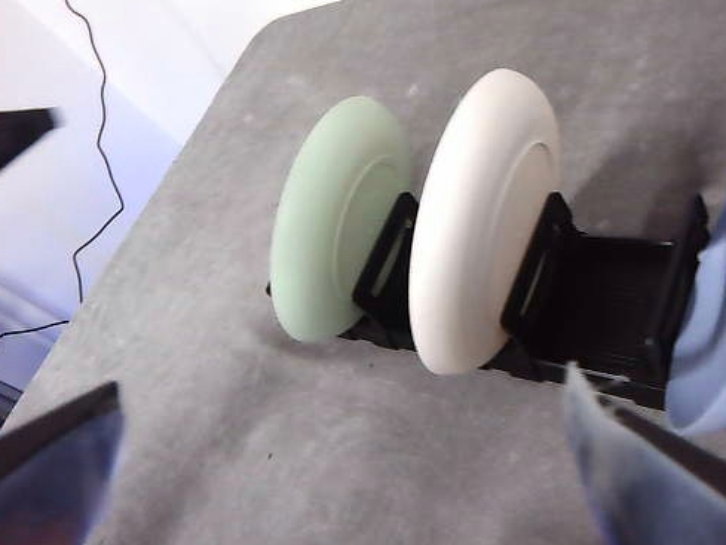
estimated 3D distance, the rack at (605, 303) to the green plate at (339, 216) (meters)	0.20
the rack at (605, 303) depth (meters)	0.48
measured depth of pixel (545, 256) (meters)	0.47
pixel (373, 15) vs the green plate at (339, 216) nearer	green plate at (339, 216)
